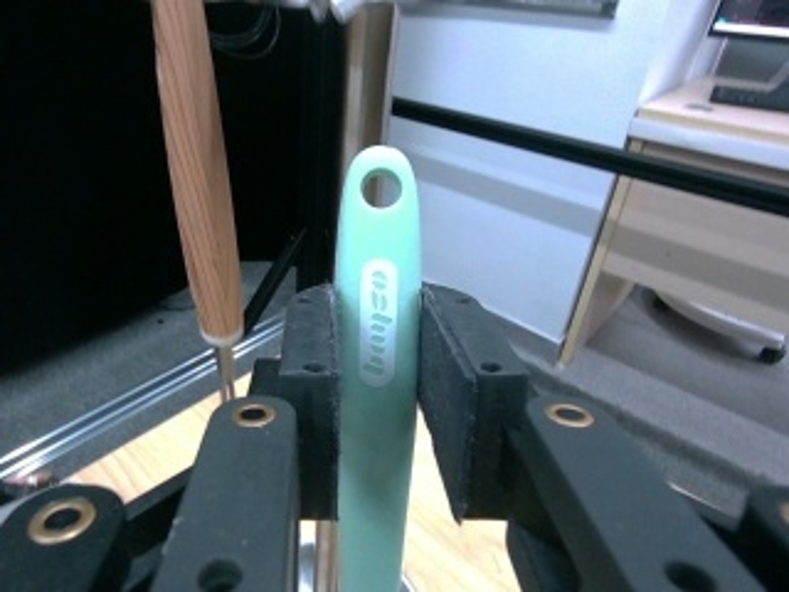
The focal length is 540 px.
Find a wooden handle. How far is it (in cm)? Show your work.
Pixel: (193, 159)
Edge pixels: (170, 183), (229, 175)
Span in pixels = sqrt((229 - 170)^2 + (183 - 175)^2) = 60 px
Real span ≈ 1.8 cm
Depth = focal length * real span / span in pixels = 540 * 1.8 / 60 = 16.2 cm
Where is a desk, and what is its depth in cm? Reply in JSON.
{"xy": [748, 233], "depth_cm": 116.2}
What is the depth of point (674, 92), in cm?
133.2
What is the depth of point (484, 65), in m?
1.399
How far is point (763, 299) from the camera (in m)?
1.187
